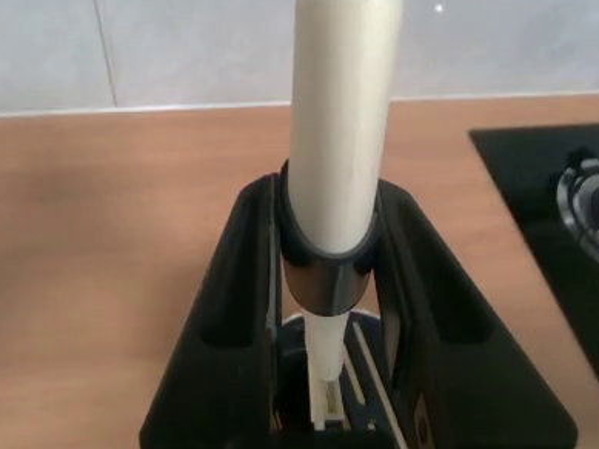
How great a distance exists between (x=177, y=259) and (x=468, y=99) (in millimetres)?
532

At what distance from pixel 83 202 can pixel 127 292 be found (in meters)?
0.13

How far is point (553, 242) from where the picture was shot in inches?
25.78

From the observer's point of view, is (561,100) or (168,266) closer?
(168,266)

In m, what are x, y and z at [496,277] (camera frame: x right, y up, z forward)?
(0.239, -0.064, 0.609)

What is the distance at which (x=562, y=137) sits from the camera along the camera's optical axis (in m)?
0.78

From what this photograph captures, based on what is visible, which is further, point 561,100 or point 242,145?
point 561,100

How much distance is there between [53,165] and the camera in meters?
0.58

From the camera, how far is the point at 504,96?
81.9 centimetres

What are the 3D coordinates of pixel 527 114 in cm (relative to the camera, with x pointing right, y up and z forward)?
(36.6, 17.8, 79.9)

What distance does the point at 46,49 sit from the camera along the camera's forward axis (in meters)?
0.57

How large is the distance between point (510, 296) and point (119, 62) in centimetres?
55.7

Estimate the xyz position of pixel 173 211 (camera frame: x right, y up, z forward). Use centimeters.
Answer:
(-14.7, 1.6, 57.4)

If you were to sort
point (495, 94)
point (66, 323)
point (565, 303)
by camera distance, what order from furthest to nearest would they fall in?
point (495, 94)
point (565, 303)
point (66, 323)

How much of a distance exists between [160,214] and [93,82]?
8.21 inches

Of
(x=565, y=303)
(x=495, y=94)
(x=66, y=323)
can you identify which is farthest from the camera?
(x=495, y=94)

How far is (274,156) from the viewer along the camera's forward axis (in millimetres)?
648

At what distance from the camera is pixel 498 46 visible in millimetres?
727

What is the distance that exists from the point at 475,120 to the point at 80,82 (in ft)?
1.86

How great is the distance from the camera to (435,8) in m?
0.64

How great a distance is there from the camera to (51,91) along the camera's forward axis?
0.62 metres

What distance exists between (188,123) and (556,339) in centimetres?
52.4

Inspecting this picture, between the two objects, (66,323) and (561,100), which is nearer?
(66,323)
